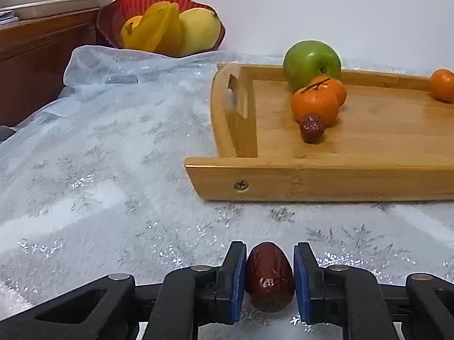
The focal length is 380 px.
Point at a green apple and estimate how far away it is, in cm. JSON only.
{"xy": [306, 61], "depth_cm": 36.3}
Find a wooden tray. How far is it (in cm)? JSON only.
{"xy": [396, 145], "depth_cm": 29.4}
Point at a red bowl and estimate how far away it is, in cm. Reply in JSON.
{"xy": [132, 3], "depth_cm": 61.0}
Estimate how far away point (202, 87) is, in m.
0.428
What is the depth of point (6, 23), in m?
0.363
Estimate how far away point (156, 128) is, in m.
0.319
